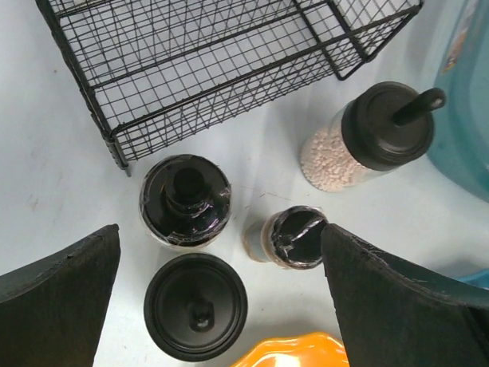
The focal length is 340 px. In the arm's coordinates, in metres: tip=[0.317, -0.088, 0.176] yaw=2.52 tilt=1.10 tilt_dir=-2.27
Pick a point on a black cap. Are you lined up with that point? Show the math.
Black cap: pixel (196, 294)
Spot straight below the gripper: (205, 246)
Offset right in the image ≈ -0.005 m
Offset up in the image ≈ -0.029 m
Image right, in the arm's axes = (cos(yaw), sin(yaw)) = (cos(2.52), sin(2.52)) = (-0.813, 0.582)
Image up, in the arm's axes = (-sin(yaw), cos(yaw)) = (-0.582, -0.813)
Move = offset right · image right + offset up · image up = -0.005 · (-0.813, 0.582) + (-0.029) · (-0.582, -0.813) = (0.021, 0.021) m
Target = tip + move = (0.317, -0.088) + (0.021, 0.021) = (0.338, -0.067) m
Distance to move = √(0.021² + 0.021²) = 0.030 m
Lined up (within 0.02 m)? 0.030 ≥ 0.02, so no
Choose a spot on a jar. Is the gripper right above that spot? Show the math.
Jar: pixel (376, 135)
Spot straight below the gripper: (205, 246)
Offset right in the image ≈ 0.119 m
Offset up in the image ≈ 0.076 m
Image right, in the arm's axes = (cos(yaw), sin(yaw)) = (cos(2.52), sin(2.52)) = (-0.813, 0.582)
Image up, in the arm's axes = (-sin(yaw), cos(yaw)) = (-0.582, -0.813)
Move = offset right · image right + offset up · image up = 0.119 · (-0.813, 0.582) + 0.076 · (-0.582, -0.813) = (-0.141, 0.007) m
Target = tip + move = (0.317, -0.088) + (-0.141, 0.007) = (0.176, -0.081) m
Distance to move = √((-0.141)² + 0.007²) = 0.141 m
Lined up (within 0.02 m)? 0.141 ≥ 0.02, so no
